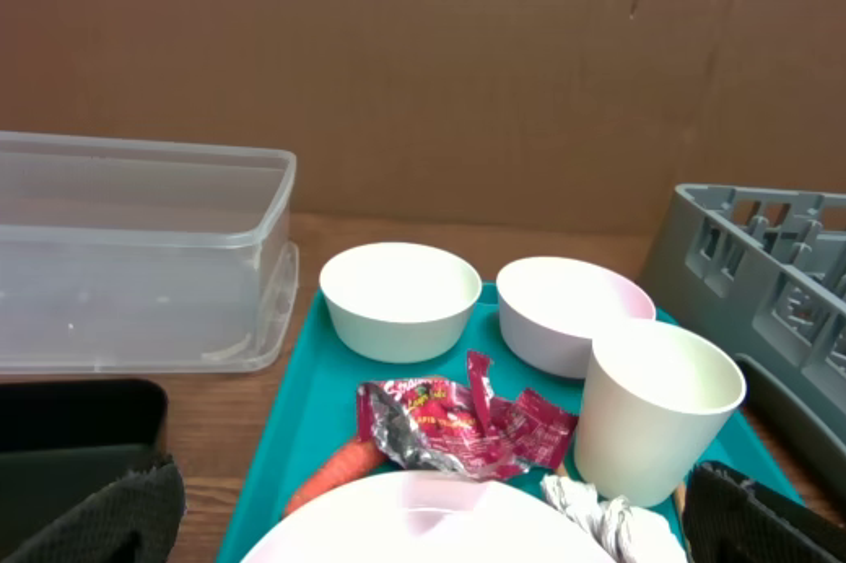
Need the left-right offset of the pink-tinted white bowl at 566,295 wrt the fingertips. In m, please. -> right by 0.109
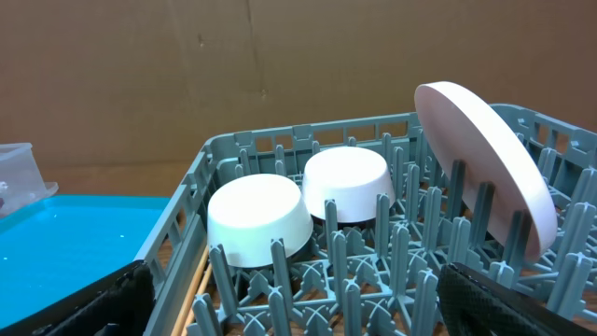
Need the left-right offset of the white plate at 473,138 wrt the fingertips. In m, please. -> right by 0.137
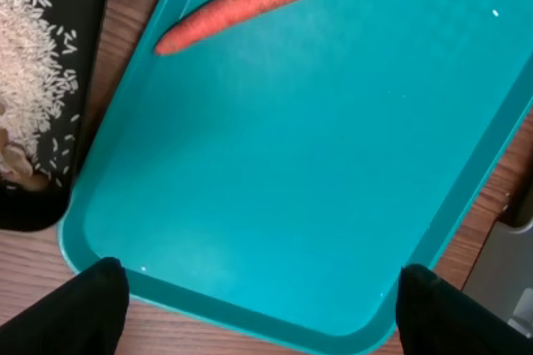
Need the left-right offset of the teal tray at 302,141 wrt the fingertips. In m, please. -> right by 0.030
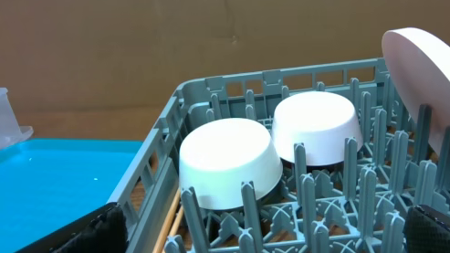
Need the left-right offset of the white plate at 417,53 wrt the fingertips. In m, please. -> right by 0.124
